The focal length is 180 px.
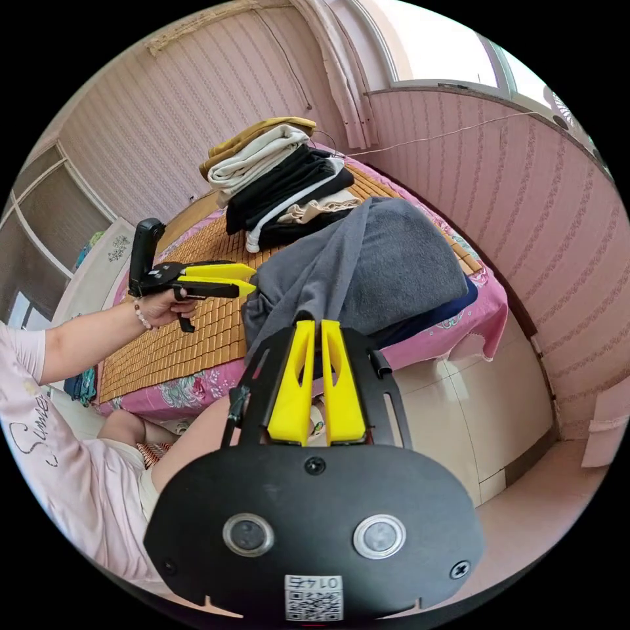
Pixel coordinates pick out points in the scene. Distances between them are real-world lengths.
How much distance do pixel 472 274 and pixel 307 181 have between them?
1.365ft

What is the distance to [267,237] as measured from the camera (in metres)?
0.410

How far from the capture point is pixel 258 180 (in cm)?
35.2

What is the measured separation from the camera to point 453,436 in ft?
1.729

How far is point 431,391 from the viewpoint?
0.643m

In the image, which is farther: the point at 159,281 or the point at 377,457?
the point at 159,281

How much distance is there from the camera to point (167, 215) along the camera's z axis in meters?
1.345

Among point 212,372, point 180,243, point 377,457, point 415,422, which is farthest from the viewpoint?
point 180,243

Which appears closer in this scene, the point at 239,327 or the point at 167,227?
the point at 239,327

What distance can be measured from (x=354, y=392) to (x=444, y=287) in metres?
0.178

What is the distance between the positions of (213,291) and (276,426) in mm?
192

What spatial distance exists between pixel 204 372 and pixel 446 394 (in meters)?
0.847

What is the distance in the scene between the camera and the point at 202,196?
1304 mm

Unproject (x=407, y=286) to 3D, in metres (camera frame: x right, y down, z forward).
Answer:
(0.101, -0.039, 0.188)

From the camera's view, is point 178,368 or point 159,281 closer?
point 159,281

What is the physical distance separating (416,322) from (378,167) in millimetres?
1835

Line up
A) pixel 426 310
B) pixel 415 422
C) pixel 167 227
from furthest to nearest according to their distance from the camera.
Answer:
1. pixel 167 227
2. pixel 415 422
3. pixel 426 310

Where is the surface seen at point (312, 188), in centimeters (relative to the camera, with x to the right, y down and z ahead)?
(-1.0, -32.3, 38.2)

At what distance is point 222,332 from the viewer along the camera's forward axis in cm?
37.3

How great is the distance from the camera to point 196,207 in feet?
3.788

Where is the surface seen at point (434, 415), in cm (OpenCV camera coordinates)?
(47.5, 38.0, 59.4)

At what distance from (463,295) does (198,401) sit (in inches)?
20.50

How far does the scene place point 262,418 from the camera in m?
0.061
